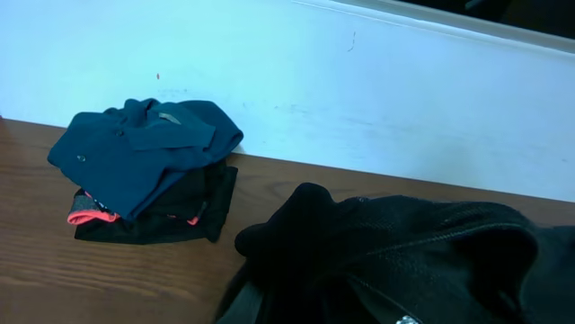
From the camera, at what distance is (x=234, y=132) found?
20.80 inches

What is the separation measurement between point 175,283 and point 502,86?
713mm

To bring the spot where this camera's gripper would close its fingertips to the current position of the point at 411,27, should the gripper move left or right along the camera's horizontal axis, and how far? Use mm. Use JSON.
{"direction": "right", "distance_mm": 216}

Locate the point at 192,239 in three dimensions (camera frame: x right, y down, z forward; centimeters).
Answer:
(-17.2, 13.6, 51.3)

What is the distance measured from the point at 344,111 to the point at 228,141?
26.0 centimetres

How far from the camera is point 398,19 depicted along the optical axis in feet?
1.667

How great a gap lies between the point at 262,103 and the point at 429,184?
1.564ft

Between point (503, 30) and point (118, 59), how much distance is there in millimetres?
741

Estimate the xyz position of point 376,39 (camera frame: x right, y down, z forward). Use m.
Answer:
(0.158, -0.225, 0.529)

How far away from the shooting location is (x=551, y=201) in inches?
31.46

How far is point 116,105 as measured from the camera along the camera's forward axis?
0.623 m

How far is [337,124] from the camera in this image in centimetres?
65.1

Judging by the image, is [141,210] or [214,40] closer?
[141,210]

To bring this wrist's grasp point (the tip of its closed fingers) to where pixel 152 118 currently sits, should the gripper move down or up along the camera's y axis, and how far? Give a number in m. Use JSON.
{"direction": "up", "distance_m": 0.109}

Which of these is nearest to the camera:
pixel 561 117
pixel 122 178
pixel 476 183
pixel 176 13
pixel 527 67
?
pixel 122 178

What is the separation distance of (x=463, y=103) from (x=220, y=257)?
57.6 centimetres

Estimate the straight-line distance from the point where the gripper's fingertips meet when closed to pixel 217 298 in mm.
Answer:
411

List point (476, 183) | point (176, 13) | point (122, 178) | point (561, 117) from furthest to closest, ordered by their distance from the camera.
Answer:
point (476, 183) > point (561, 117) > point (176, 13) > point (122, 178)

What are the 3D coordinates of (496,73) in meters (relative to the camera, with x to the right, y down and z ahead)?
(0.407, -0.176, 0.569)

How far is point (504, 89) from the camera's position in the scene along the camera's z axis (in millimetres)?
592

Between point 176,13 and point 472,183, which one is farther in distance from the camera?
point 472,183

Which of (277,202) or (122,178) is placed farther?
(277,202)

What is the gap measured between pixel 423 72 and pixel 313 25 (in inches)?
9.35

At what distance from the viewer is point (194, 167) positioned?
45.8cm

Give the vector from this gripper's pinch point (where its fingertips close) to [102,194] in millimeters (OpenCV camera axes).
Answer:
(-253, 10, 297)

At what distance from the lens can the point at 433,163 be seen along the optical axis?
2.377 feet

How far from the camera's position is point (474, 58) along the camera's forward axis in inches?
21.68
